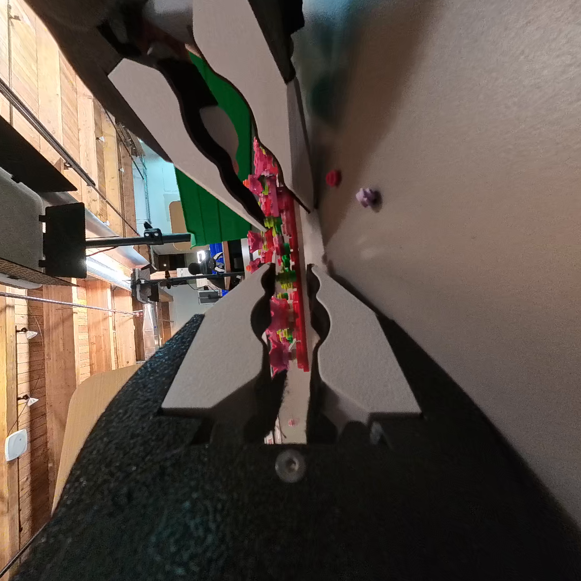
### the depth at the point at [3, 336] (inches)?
103.2 inches

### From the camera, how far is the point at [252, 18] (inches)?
3.6 inches

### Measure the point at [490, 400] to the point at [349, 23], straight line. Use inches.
5.7 inches

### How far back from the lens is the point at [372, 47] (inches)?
3.6 inches

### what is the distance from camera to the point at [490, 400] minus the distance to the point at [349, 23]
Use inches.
-1.6 inches

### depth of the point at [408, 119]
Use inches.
3.1 inches

